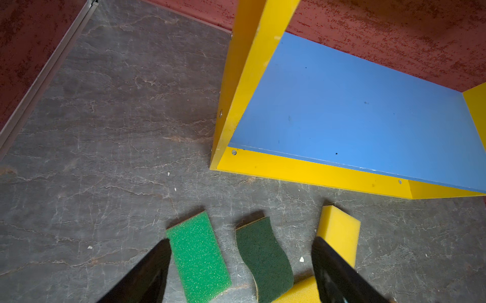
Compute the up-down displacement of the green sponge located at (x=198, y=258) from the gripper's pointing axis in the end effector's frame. 17.1 cm down.
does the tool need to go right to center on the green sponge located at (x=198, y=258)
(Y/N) N.
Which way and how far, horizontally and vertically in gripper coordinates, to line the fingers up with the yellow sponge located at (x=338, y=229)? 18.6 cm right, 18.7 cm down.
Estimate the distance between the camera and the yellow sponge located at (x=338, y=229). 32.6 cm.
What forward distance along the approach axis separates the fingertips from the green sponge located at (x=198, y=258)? 10.3 cm.
